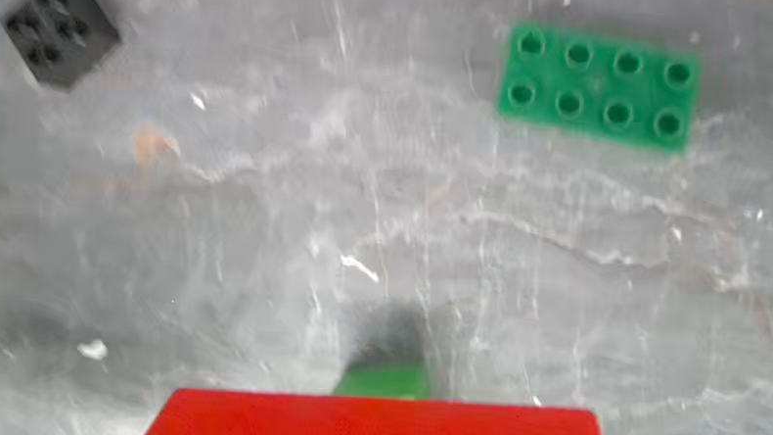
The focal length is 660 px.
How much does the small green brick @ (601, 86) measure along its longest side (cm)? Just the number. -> 6.3
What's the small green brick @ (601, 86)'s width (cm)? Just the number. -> 3.2
